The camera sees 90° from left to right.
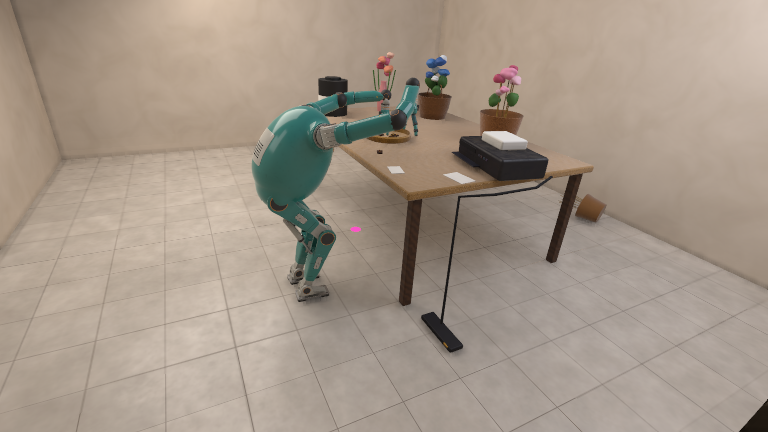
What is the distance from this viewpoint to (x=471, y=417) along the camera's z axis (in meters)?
1.72

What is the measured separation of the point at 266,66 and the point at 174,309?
350.3 centimetres

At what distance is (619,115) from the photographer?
3.52 meters

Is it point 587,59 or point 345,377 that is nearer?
point 345,377

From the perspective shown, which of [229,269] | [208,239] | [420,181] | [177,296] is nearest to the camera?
[420,181]

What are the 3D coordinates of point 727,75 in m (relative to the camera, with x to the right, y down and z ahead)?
(2.471, -1.011, 2.784)

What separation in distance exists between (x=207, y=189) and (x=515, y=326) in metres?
3.05

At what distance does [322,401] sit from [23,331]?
1.64 meters

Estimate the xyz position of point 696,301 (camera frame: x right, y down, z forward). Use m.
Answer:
(2.093, 0.573, 2.592)

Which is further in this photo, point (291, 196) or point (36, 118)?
point (36, 118)

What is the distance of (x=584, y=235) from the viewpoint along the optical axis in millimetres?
3359

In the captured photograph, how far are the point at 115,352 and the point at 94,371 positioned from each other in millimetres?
122

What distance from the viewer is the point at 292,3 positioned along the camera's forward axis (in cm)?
462.1

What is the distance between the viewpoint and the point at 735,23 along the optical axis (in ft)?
8.86

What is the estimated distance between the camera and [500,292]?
2.56m

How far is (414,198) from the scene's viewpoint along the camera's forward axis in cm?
200.8

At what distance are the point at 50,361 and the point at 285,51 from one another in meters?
4.05

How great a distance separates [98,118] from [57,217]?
164.6 centimetres

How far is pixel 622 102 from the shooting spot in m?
3.47

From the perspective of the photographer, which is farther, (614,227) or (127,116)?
(127,116)

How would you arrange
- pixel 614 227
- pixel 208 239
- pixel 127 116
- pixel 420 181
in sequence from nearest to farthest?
pixel 420 181 < pixel 208 239 < pixel 614 227 < pixel 127 116

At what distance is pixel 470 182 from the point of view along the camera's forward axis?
217.0 cm

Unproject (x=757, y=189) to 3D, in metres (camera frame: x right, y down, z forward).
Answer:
(2.637, -0.187, 2.733)
